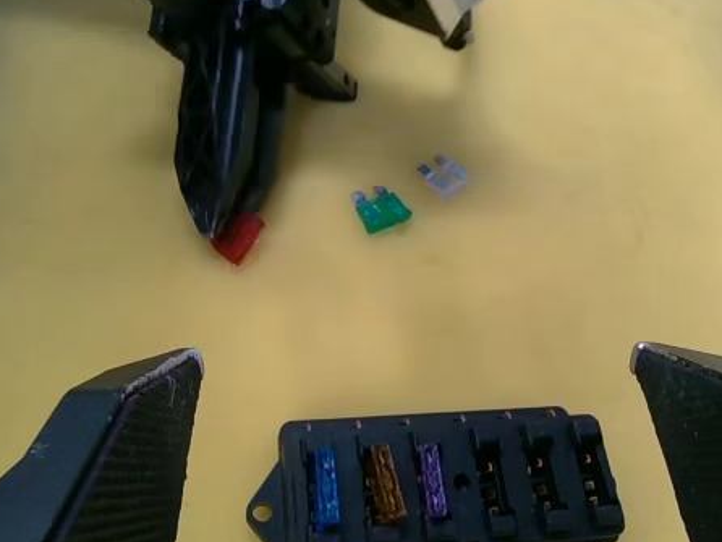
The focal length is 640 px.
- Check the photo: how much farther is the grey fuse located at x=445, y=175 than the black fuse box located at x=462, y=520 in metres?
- 0.098 m
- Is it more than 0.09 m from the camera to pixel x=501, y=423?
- Yes
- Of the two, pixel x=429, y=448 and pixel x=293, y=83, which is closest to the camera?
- Pixel x=429, y=448
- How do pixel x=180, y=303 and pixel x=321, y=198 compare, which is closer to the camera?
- Pixel x=180, y=303
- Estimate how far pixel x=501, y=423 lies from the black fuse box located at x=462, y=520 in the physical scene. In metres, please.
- 0.031 m
